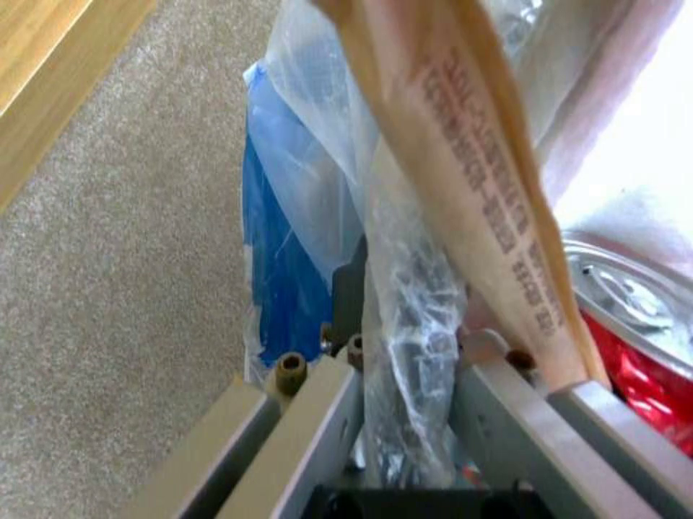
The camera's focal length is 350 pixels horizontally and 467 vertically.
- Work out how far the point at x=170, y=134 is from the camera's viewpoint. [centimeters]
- 38.0 cm
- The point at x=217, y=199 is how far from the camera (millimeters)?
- 402 mm
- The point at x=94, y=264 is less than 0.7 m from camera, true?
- yep
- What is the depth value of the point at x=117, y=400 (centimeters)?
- 35.1 cm
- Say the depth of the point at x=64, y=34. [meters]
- 0.269 m
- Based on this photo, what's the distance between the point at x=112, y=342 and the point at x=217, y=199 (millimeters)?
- 153 mm
